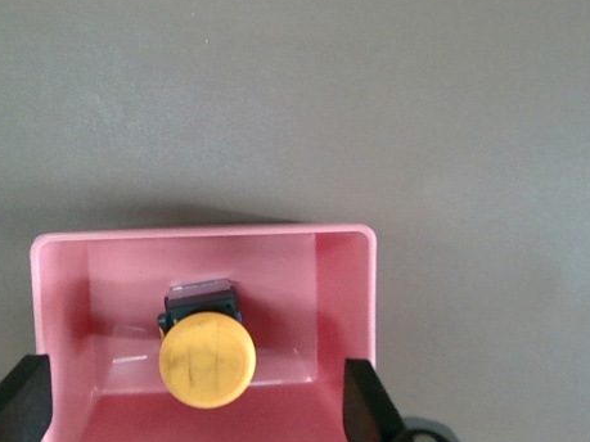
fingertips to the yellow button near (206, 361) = 4cm
